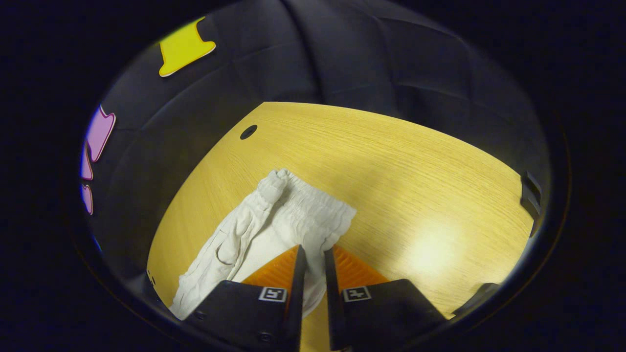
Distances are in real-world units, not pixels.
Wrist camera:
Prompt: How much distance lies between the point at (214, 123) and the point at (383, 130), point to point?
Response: 50.7 cm

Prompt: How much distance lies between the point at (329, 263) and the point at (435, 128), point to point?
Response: 53.6 cm

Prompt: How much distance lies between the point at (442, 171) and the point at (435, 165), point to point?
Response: 1.2 cm

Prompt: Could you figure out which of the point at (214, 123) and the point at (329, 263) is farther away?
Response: the point at (214, 123)

